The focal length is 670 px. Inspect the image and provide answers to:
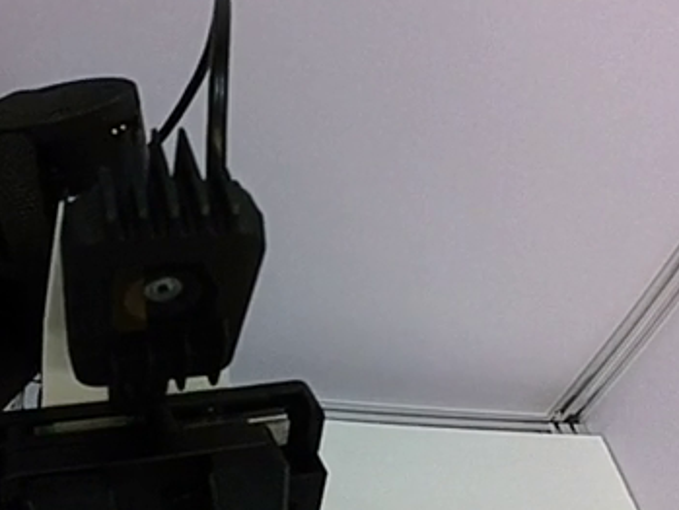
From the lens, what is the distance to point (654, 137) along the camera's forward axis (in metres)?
0.631

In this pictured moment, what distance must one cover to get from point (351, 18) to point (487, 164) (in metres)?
0.198

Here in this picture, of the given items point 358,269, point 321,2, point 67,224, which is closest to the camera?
point 67,224

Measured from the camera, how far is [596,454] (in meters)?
0.798

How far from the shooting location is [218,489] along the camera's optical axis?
0.480 feet

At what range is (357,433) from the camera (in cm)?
68.1

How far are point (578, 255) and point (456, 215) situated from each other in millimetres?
176

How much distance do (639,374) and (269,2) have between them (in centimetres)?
64.2

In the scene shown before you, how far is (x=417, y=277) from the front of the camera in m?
0.682

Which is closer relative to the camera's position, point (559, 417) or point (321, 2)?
point (321, 2)

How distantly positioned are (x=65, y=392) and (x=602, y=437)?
32.42 inches

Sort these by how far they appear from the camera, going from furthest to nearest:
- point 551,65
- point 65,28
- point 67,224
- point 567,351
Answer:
point 567,351, point 551,65, point 65,28, point 67,224

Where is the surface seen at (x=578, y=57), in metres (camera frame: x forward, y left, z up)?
(0.557, -0.217, 0.178)

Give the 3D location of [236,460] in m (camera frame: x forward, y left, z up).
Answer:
(0.154, 0.024, -0.050)

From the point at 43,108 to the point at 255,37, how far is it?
31.5 cm

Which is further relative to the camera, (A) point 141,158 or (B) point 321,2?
(B) point 321,2

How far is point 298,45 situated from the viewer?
19.73 inches

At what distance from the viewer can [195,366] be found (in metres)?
0.135

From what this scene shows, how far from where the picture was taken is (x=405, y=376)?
78.0 cm

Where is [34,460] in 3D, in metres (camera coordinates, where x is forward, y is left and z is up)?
(0.143, 0.073, -0.049)

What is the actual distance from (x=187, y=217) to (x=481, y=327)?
2.221ft

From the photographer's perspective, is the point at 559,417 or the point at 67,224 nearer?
the point at 67,224

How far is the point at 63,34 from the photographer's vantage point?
447mm
